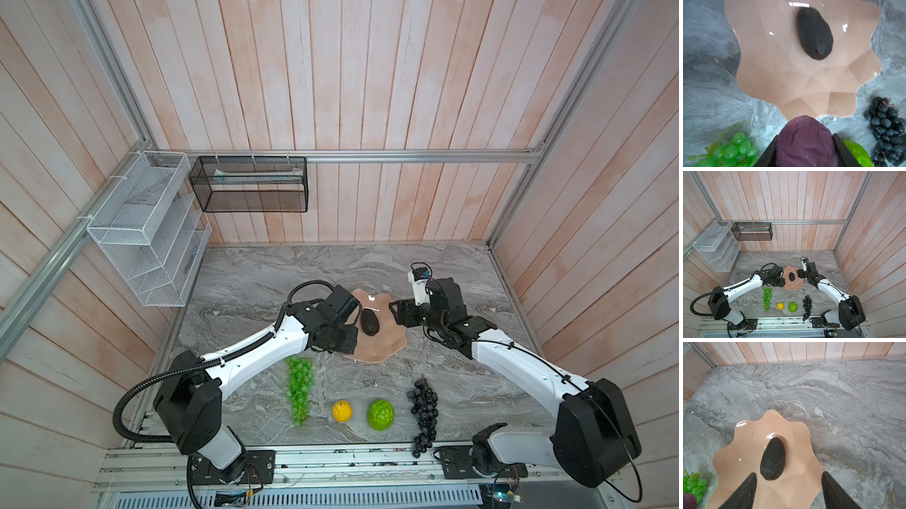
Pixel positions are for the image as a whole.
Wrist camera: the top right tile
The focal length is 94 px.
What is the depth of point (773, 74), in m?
0.165
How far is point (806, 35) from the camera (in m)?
0.161
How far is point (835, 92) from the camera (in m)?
0.198
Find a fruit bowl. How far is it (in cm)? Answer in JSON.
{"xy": [790, 80], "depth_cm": 18.6}
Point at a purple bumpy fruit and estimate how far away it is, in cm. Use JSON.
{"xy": [805, 145], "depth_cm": 6.7}
